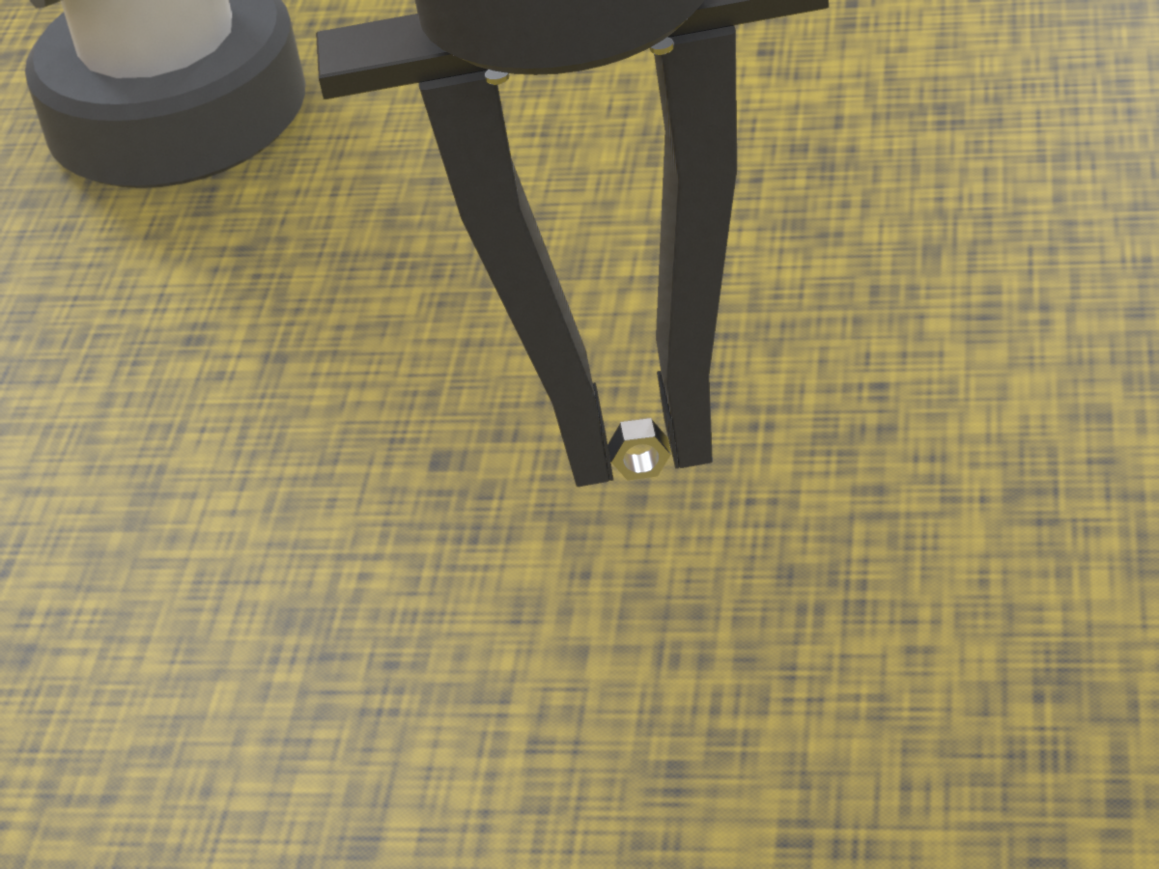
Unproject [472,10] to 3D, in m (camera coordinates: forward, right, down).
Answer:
(0.493, -0.021, -0.084)

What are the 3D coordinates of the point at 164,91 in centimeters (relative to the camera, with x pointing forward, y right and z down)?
(84.4, -14.1, -11.7)

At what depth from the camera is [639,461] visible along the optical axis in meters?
0.600

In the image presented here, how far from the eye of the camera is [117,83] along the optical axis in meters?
0.852

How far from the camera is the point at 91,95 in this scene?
2.782 ft

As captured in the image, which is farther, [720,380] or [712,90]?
[720,380]

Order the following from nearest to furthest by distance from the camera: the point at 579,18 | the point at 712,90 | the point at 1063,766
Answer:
the point at 579,18
the point at 712,90
the point at 1063,766

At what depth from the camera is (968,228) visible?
2.577ft

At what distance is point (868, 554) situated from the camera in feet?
2.233

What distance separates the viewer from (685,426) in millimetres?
581

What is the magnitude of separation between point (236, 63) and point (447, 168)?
1.122ft

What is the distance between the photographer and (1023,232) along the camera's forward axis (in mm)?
780

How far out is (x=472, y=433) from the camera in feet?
2.432

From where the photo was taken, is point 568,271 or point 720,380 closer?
point 720,380

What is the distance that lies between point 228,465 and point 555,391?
0.202 meters

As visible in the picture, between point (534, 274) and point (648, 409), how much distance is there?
0.194 metres

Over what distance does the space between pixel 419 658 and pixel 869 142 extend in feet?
0.859
